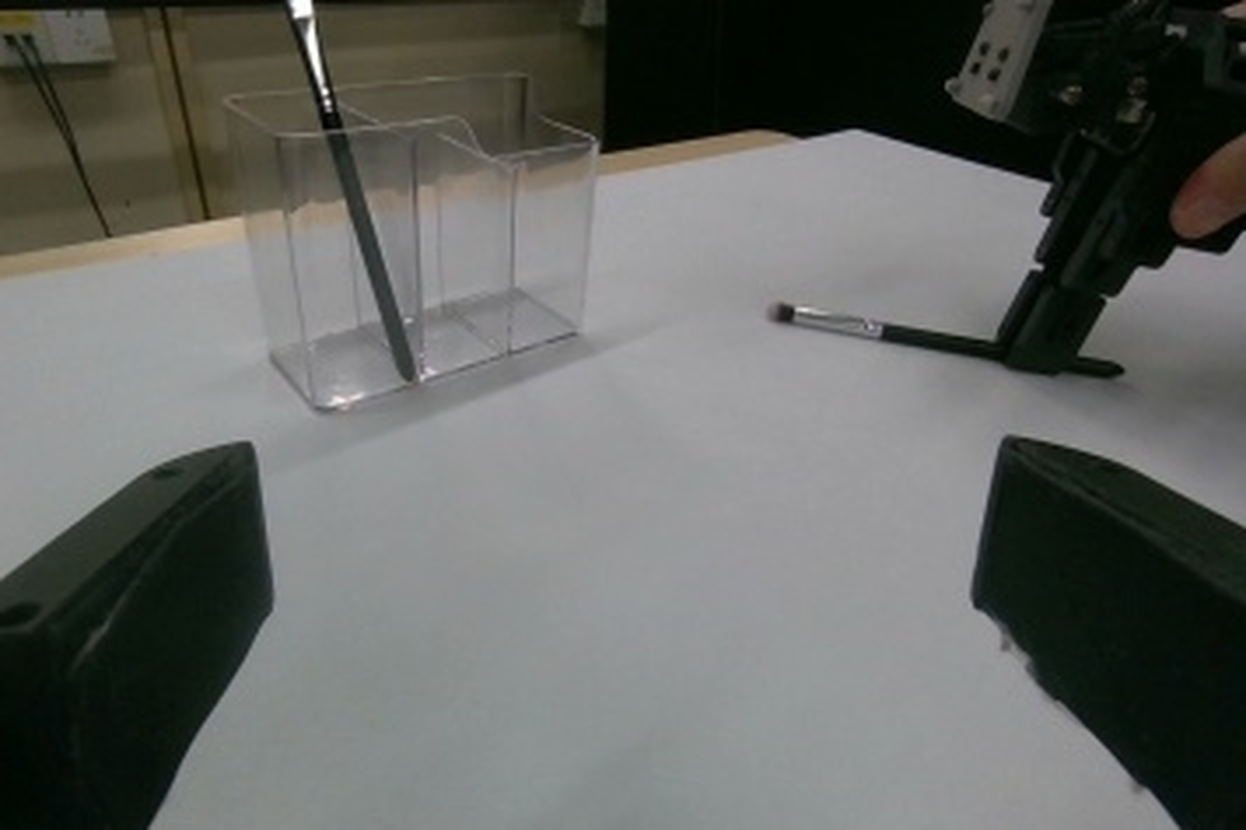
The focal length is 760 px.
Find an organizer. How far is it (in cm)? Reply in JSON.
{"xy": [477, 169], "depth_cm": 26.7}
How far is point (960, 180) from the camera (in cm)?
57.2
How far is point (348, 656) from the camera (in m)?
0.19
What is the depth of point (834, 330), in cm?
36.1
